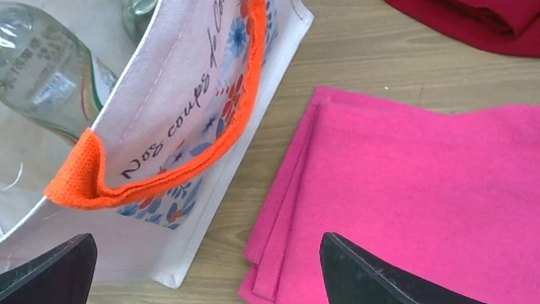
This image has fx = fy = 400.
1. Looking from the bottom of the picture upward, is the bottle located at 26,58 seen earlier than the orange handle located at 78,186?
No.
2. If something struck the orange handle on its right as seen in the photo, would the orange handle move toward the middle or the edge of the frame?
The edge.
